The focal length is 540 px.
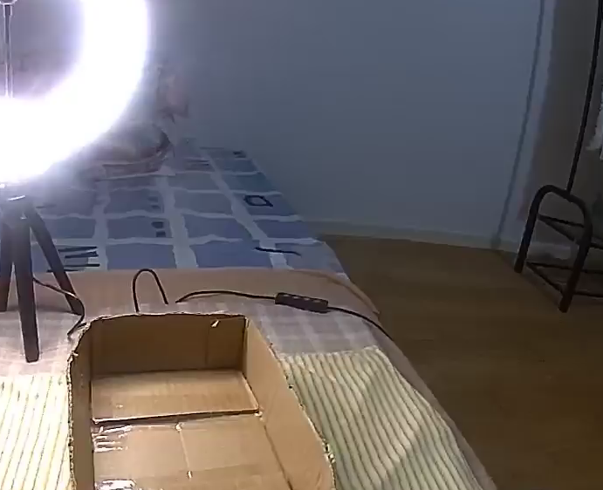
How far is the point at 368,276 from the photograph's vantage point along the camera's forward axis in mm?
1767

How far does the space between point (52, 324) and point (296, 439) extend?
1.160 ft

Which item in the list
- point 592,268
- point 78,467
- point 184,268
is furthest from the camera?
point 592,268

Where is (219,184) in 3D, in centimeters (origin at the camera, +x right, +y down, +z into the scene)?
(-20.1, -15.5, 134.4)

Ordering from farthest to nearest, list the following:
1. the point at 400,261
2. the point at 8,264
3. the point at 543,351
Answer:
the point at 400,261
the point at 543,351
the point at 8,264

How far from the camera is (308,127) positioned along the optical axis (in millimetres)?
1922

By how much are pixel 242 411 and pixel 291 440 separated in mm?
79

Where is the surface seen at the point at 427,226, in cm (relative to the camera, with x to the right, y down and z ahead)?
(52.1, -9.1, 219.3)

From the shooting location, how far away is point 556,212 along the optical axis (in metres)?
2.114

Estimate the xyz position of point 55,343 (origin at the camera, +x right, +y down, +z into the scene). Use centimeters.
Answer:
(-27.7, 10.6, 55.4)

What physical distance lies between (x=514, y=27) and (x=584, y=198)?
0.821 metres

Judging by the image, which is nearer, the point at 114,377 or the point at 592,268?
the point at 114,377

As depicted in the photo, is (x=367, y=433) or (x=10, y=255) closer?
(x=367, y=433)

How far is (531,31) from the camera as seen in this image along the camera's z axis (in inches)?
78.01

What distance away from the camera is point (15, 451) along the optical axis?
38.0 cm

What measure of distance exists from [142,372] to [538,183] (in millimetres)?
2167

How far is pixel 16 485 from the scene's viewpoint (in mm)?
345

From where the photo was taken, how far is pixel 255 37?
1.751 metres

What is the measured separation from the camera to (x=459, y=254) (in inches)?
84.84

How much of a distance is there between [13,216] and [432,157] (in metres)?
1.801

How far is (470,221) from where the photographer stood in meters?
2.237

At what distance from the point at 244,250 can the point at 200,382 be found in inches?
17.13

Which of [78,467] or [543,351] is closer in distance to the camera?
[78,467]
